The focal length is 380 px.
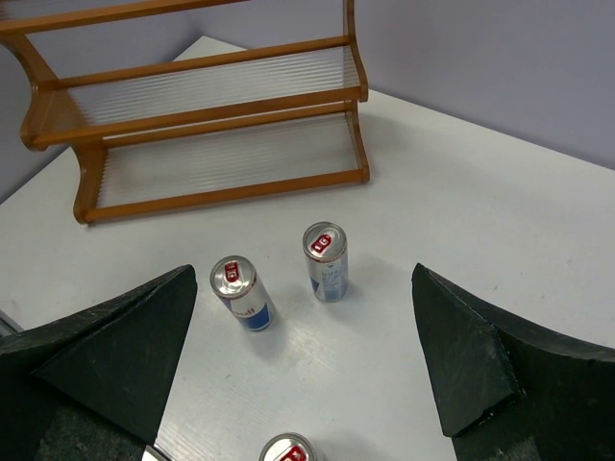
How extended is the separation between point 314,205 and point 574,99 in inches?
17.13

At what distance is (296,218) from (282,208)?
3.1 centimetres

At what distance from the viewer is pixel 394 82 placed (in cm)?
73.3

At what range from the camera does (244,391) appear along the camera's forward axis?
0.483 meters

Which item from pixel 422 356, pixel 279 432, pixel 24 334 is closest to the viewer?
pixel 24 334

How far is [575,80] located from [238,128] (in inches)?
22.29

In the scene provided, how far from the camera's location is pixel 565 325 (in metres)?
0.495

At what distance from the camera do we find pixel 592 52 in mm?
518

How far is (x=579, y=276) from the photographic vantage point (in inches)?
20.77

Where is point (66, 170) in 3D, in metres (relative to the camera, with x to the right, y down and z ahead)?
(-0.476, -0.111, 0.716)

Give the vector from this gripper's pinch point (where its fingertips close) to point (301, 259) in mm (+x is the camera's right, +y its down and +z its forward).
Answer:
(-16, 29, 427)

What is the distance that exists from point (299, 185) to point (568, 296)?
42.3 cm

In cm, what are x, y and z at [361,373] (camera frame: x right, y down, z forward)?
(6.0, 18.6, 48.4)

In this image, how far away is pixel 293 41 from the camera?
2.601ft

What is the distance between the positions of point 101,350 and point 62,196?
0.730 m

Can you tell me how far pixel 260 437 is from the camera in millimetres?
454

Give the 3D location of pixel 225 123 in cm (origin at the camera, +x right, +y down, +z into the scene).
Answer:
(-17.4, -20.4, 73.0)

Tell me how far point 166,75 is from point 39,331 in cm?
66.8

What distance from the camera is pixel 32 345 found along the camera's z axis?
0.073 m

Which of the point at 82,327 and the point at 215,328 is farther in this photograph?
the point at 215,328

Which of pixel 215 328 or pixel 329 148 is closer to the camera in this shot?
pixel 215 328

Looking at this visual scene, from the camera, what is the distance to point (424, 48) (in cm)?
64.7

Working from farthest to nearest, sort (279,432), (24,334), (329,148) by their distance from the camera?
1. (329,148)
2. (279,432)
3. (24,334)

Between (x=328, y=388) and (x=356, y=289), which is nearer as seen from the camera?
(x=328, y=388)

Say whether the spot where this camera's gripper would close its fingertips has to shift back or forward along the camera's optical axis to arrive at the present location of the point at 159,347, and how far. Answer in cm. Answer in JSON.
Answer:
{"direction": "back", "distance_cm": 3.3}

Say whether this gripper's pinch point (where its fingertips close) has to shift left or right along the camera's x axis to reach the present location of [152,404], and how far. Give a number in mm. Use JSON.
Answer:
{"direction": "left", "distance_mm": 43}

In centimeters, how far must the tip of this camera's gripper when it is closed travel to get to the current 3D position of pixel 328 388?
37.6
